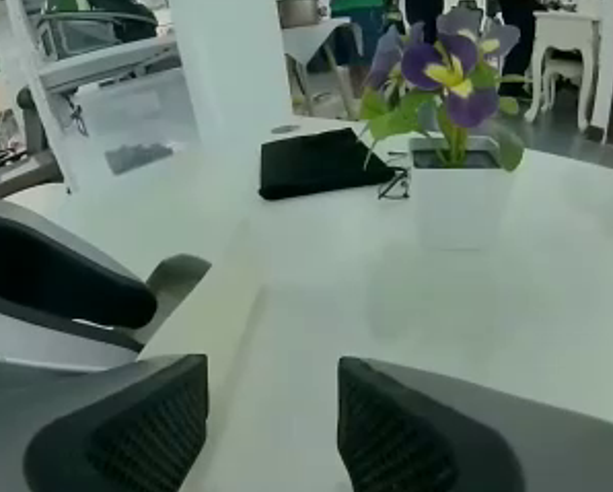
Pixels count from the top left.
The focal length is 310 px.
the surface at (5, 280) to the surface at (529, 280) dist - 11.4 inches
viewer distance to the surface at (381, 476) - 3.0 inches
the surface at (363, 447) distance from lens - 3.4 inches
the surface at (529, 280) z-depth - 7.3 inches
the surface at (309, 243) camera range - 9.8 inches
